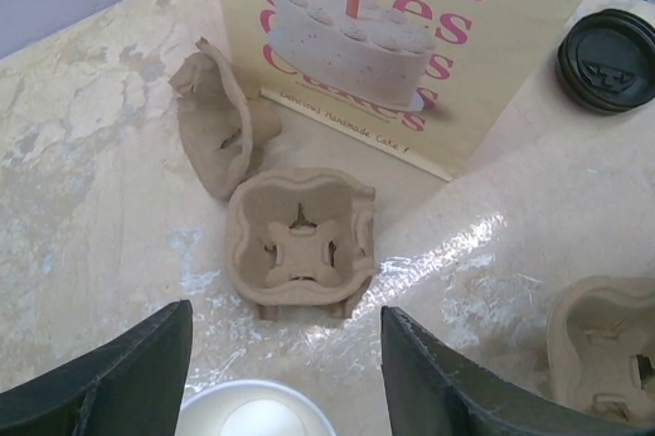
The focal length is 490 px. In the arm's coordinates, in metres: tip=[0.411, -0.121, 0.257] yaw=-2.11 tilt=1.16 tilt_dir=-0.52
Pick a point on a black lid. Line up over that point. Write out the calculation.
Black lid: at (615, 64)
Spot straight below the gripper: (311, 363)
Gap right in the picture ≈ 0.270 m
Gap up in the picture ≈ 0.254 m
Picture right, in the arm's axes = (cos(yaw), sin(yaw)) = (cos(-2.11), sin(-2.11)) = (-0.513, -0.858)
Picture up, in the arm's axes = (-sin(yaw), cos(yaw)) = (0.858, -0.513)
Move = gap right · picture right + gap up · picture up = 0.270 · (-0.513, -0.858) + 0.254 · (0.858, -0.513) = (0.079, -0.362) m
Target = tip + move = (0.411, -0.121) + (0.079, -0.362) = (0.490, -0.483) m
Length of the move = √(0.079² + (-0.362)²) = 0.371 m
Lined up to begin with (within 0.02 m)? 0.371 ≥ 0.02, so no
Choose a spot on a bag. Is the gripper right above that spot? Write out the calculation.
Bag: at (397, 33)
Spot straight below the gripper: (311, 363)
Gap right in the picture ≈ 0.055 m
Gap up in the picture ≈ 0.176 m
Picture right, in the arm's axes = (cos(yaw), sin(yaw)) = (cos(-2.11), sin(-2.11)) = (-0.513, -0.858)
Picture up, in the arm's axes = (-sin(yaw), cos(yaw)) = (0.858, -0.513)
Move = gap right · picture right + gap up · picture up = 0.055 · (-0.513, -0.858) + 0.176 · (0.858, -0.513) = (0.123, -0.137) m
Target = tip + move = (0.411, -0.121) + (0.123, -0.137) = (0.534, -0.258) m
Length of the move = √(0.123² + (-0.137)²) = 0.184 m
Lined up (within 0.02 m)? 0.184 ≥ 0.02, so no
